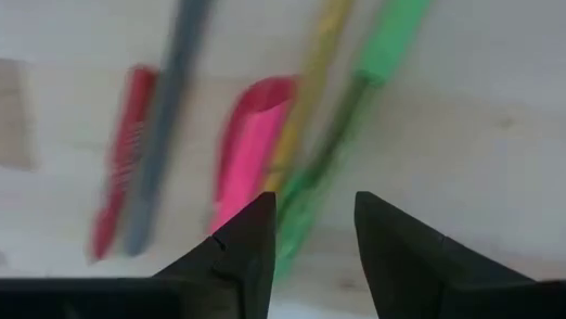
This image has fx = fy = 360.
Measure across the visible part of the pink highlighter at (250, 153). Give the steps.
Real size ≈ 1.9 cm
Opposite edges: (222, 143), (268, 160)
Size in pixels = √((268 - 222)² + (160 - 143)²) = 49 px
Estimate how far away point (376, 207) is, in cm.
9.3
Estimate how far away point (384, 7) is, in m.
0.110
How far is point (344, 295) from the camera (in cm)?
14.3
